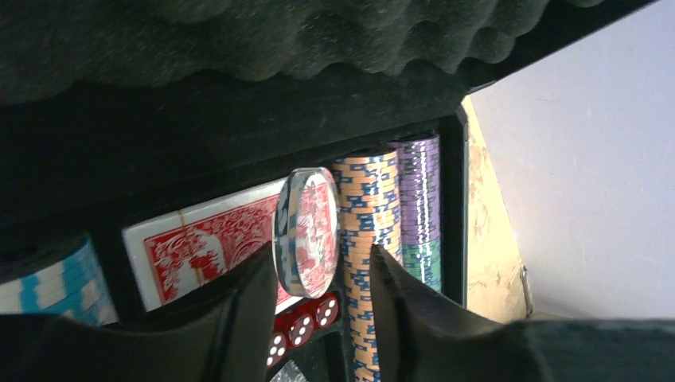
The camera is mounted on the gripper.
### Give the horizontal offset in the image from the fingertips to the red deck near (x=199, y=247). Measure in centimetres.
left: 4.8

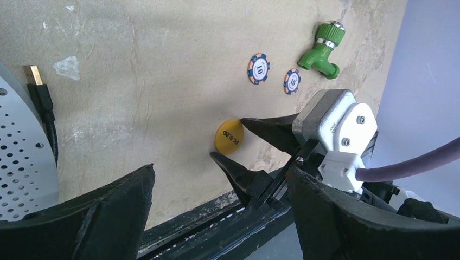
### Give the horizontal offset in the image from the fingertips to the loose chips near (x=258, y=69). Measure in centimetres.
right: 4.1

